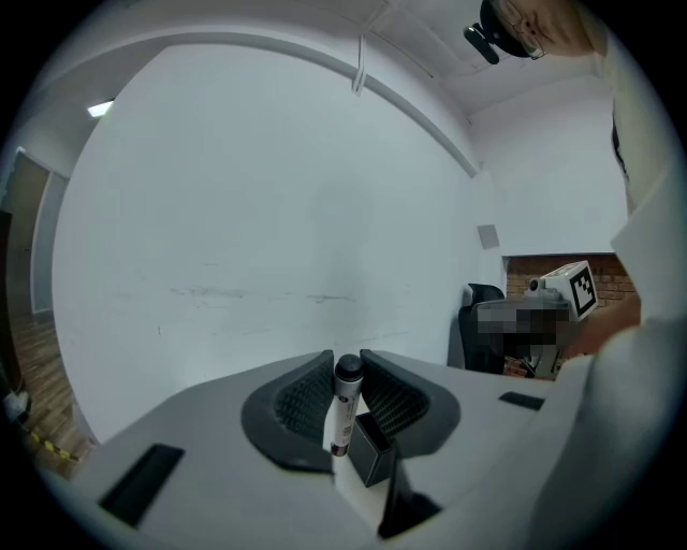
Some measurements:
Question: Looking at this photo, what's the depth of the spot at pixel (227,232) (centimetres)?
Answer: 34.6 cm.

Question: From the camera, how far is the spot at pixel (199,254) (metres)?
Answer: 0.315 m.

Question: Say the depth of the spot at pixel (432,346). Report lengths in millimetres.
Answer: 760 mm.

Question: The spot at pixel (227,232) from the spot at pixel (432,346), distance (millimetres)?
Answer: 994 mm.

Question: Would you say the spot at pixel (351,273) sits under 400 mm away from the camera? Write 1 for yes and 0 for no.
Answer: 0

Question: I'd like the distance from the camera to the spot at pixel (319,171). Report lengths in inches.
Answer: 18.0 in.

